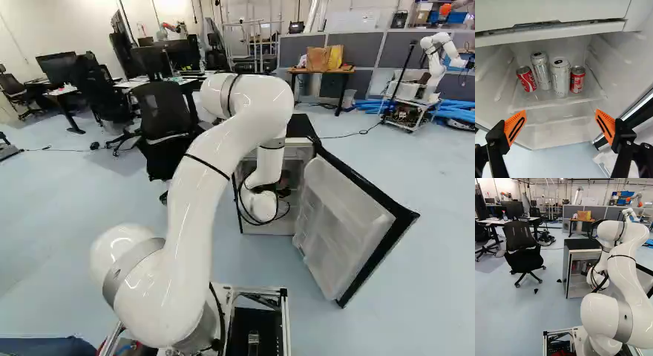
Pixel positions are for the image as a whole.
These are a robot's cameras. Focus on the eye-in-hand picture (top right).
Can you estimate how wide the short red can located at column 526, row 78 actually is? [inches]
2.0 in
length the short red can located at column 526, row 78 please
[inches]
4.3 in
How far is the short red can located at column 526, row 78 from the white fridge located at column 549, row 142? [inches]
18.7 in
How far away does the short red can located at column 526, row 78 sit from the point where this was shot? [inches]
13.4 in
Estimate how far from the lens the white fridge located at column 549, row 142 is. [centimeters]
59.9 cm
